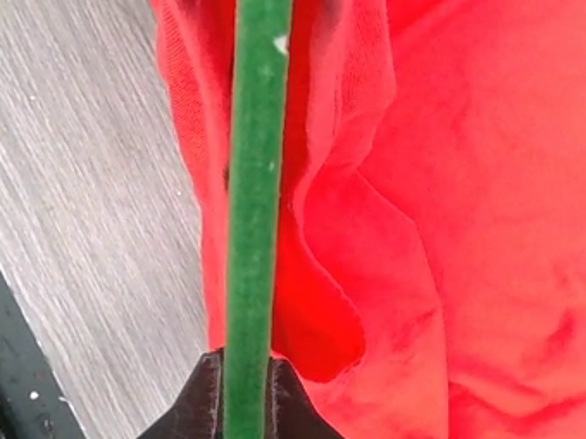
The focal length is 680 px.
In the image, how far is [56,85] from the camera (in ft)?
1.206

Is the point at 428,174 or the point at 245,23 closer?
the point at 245,23

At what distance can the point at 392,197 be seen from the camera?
0.374 meters

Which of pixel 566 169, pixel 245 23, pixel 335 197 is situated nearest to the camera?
pixel 245 23

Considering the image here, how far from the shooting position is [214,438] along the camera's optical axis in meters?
0.092

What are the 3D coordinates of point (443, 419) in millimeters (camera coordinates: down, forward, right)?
(107, 357, 81)

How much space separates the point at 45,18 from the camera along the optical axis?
36.7 cm

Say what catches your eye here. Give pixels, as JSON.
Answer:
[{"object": "hanger", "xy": [259, 138]}]

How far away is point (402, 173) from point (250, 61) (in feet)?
1.023

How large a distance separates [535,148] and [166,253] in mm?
211

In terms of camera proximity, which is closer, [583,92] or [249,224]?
[249,224]

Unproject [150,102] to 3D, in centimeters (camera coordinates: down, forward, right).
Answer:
(-6.3, 37.1, -7.7)

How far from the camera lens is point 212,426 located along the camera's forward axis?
0.318 ft

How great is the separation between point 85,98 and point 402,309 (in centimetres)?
20.4

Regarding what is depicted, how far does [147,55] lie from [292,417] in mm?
305

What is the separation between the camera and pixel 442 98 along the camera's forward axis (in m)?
0.376

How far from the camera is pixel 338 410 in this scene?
35.6 centimetres

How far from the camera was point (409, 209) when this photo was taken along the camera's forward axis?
37.5cm
